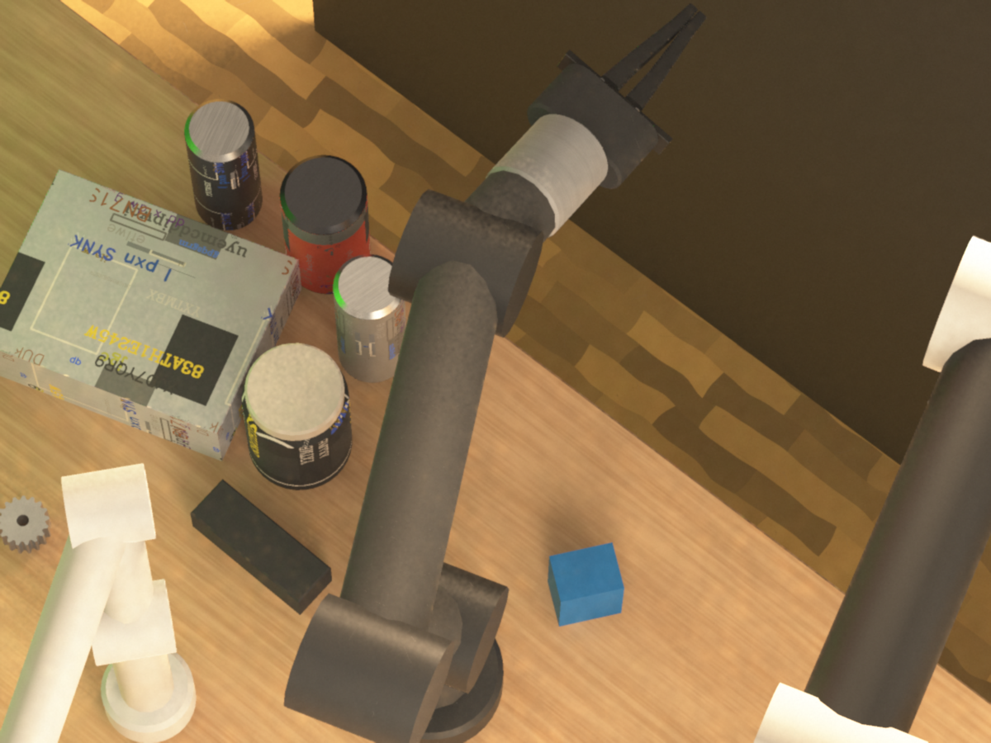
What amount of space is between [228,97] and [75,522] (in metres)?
1.24

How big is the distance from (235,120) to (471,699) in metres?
0.47

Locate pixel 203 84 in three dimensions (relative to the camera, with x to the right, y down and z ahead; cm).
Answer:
(-28.9, -28.4, 377.2)

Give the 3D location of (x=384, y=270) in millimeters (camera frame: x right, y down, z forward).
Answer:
(-82, -75, 2829)

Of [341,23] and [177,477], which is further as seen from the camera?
[341,23]

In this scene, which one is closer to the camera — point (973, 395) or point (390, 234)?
point (973, 395)

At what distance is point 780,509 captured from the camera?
3.61m

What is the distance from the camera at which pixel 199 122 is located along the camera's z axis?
9.427 feet

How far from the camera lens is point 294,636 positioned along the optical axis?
2862mm

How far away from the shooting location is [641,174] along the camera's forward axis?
3508 mm

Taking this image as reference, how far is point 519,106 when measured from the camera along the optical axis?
358.0 cm

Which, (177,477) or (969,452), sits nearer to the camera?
(969,452)

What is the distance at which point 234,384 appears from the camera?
2.87 meters

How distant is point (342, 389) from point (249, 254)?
16.2 centimetres

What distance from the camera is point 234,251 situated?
2915 mm

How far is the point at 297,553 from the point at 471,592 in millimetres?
221

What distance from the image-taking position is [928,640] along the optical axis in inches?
90.64
